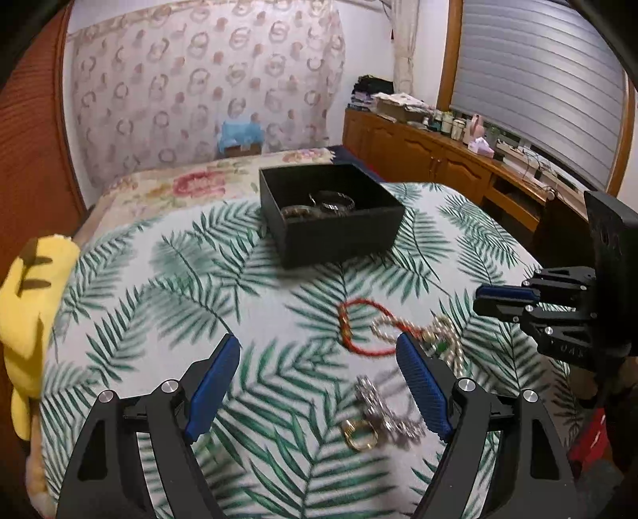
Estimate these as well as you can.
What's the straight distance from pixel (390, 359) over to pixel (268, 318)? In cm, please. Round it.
~10 cm.
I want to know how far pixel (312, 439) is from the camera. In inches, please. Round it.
~5 in.
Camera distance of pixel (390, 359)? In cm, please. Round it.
~18 cm.
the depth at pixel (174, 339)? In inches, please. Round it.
~7 in.
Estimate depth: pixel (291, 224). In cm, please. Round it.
~20 cm.
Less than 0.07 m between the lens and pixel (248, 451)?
Nope.
